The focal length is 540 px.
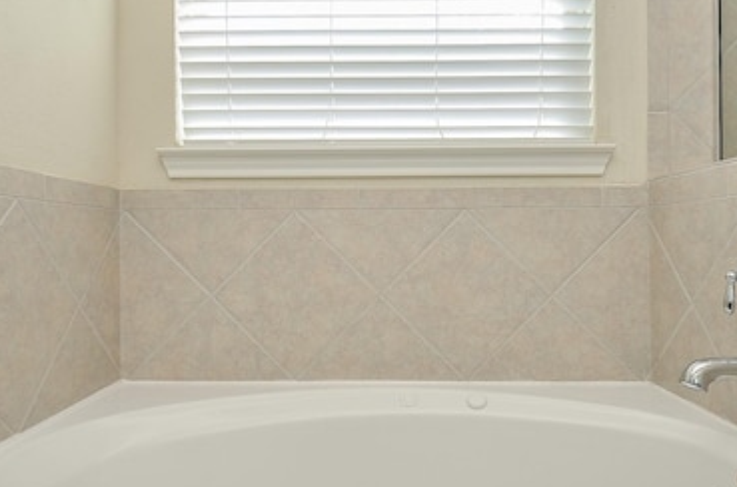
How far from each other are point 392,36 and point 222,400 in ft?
2.95

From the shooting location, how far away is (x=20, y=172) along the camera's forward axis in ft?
3.04

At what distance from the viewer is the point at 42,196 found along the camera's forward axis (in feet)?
3.25

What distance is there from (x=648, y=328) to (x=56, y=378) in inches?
49.1

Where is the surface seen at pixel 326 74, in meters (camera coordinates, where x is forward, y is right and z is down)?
(1.30, -0.10, -0.40)

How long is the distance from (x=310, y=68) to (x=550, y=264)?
727mm

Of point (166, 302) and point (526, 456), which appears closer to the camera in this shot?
point (526, 456)

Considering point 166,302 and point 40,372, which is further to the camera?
point 166,302

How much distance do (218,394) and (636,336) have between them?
0.95 metres

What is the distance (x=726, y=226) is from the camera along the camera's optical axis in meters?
0.96

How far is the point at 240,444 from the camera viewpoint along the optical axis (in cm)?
103

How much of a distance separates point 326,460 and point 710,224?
2.80ft

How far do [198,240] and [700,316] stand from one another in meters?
1.07

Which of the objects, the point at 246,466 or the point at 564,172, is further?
the point at 564,172

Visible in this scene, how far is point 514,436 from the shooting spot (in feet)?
3.43

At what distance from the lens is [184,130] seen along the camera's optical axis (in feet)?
4.37

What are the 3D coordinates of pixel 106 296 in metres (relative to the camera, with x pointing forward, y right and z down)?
(1.22, -0.58, 0.12)

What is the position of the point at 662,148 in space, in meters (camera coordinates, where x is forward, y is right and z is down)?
(1.25, 0.68, -0.22)

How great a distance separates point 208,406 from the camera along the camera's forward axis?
107 cm

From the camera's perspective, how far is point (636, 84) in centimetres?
127

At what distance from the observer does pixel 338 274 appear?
1256 millimetres
